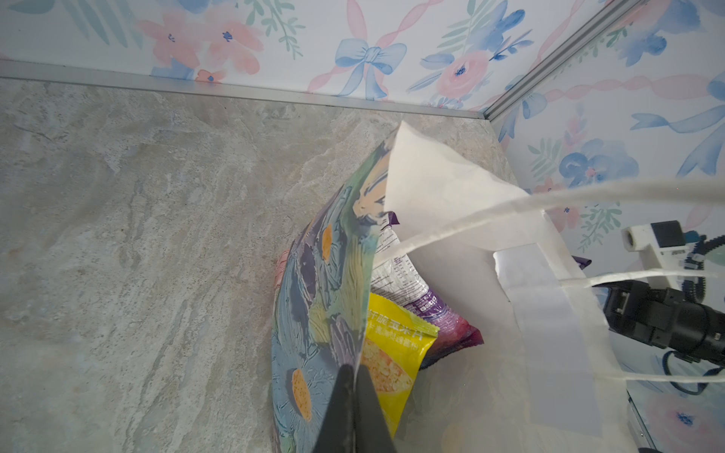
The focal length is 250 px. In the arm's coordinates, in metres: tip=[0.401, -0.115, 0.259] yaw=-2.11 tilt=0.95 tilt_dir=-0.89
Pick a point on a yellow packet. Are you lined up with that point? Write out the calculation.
Yellow packet: at (398, 335)
Going straight down, the gripper lands at: (291, 365)
Error right in the image ~ 0.076 m
Error up in the image ~ 0.019 m
Image right, in the arm's axes = (cos(yaw), sin(yaw)) = (cos(-2.11), sin(-2.11)) = (-0.513, -0.858)
Image up, in the arm's axes = (-sin(yaw), cos(yaw)) = (0.858, -0.513)
Move = error right * image right + error up * image up = 0.076 * (-0.513, -0.858) + 0.019 * (0.858, -0.513) = (-0.023, -0.075) m
New position = tip + move = (0.401, -0.115) + (-0.023, -0.075) = (0.378, -0.190) m
Length of the move = sqrt((-0.023)**2 + (-0.075)**2) = 0.078 m
Lined up (within 0.02 m)? 0.078 >= 0.02, so no
